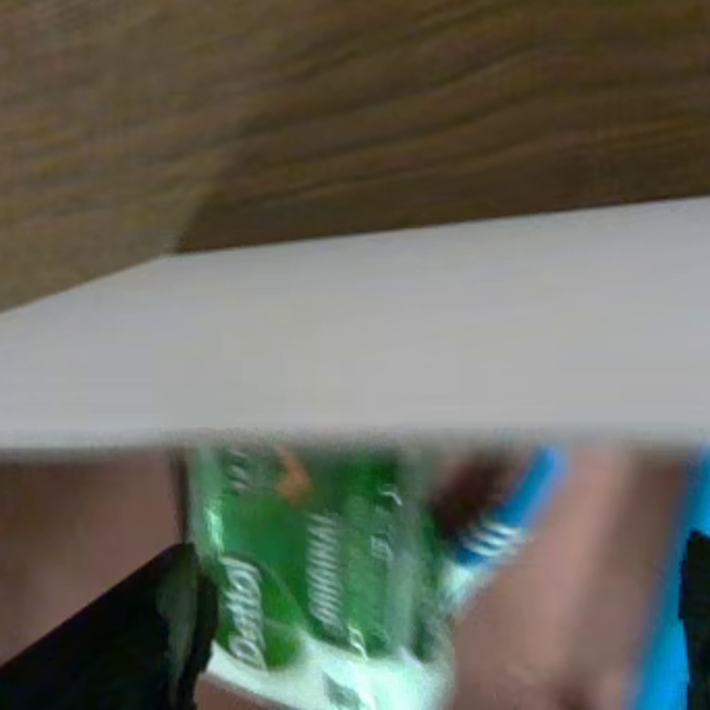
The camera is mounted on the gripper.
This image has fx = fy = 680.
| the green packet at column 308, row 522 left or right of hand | left |
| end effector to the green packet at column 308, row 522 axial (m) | 0.023 |
